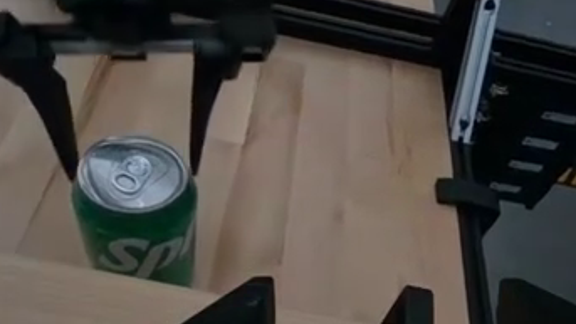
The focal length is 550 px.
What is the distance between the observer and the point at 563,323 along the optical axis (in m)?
0.078

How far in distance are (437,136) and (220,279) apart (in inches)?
10.27

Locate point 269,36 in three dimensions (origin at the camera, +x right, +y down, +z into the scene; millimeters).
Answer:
(-10, -77, 347)

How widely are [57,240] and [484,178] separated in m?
0.519

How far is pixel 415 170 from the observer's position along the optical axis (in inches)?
19.47

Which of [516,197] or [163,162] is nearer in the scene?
[163,162]

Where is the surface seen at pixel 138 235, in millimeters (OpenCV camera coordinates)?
(-78, 39, 292)

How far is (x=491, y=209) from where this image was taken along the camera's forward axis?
468mm

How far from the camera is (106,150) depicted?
0.304 m

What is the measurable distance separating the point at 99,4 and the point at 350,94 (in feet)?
0.943

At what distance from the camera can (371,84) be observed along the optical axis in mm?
563

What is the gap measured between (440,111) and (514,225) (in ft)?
3.582

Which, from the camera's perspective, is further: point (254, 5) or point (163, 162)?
point (254, 5)

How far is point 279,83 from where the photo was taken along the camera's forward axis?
0.543m

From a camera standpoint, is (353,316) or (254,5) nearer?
(353,316)

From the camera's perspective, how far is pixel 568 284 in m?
1.387

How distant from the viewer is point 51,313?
0.709 feet

